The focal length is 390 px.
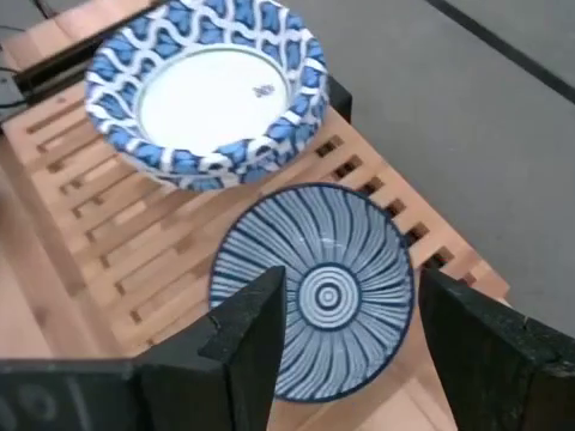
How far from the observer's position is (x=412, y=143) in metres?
1.393

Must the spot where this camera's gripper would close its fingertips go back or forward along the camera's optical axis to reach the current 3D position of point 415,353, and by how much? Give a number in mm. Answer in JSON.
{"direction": "forward", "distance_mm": 158}

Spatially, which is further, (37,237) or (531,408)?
(37,237)

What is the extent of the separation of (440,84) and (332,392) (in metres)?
1.537

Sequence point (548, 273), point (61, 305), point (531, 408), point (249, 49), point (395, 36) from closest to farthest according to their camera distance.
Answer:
point (531, 408) < point (249, 49) < point (61, 305) < point (548, 273) < point (395, 36)

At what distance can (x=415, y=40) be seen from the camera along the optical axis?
160.8cm

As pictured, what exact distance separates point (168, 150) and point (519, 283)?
1207 mm

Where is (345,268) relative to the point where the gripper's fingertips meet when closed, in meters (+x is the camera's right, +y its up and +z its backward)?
(0.017, -0.015, -0.136)

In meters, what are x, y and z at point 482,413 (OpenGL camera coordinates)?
(0.036, -0.037, -0.069)

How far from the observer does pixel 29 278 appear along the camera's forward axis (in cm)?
51.7

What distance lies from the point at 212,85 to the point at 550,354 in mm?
340

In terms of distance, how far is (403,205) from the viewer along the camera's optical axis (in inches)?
12.35

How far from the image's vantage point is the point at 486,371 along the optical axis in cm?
6.7

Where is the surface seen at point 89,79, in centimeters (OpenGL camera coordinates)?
(-15.3, 10.6, -31.5)

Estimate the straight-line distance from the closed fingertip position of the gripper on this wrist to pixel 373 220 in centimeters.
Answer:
12.0

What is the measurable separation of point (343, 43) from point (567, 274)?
1214 millimetres

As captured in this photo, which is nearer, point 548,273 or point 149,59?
point 149,59

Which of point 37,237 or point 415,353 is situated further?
point 37,237

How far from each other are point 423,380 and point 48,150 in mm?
379

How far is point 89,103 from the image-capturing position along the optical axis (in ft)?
0.990

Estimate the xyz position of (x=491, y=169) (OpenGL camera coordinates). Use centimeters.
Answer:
(72.3, 16.4, -131.7)

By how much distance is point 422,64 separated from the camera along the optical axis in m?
1.548

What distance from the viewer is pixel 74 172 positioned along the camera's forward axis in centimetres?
36.3

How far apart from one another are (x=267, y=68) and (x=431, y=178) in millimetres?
1107

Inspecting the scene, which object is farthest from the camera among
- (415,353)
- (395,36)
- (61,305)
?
(395,36)

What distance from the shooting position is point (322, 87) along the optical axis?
29.6cm

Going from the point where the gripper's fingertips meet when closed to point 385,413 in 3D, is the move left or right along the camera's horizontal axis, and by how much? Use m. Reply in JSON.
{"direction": "right", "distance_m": 0.045}
